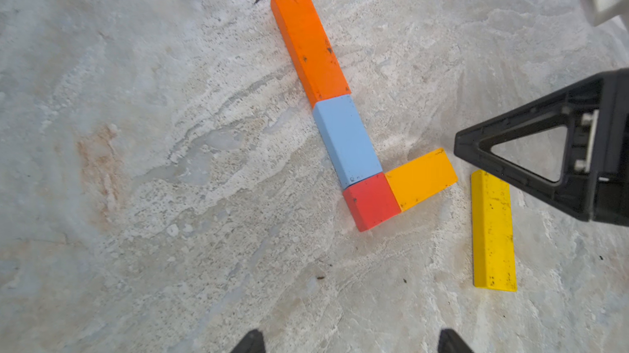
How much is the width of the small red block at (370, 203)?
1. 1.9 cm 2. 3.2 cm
2. 3.2 cm
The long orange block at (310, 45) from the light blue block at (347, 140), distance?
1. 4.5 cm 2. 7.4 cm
2. 7.4 cm
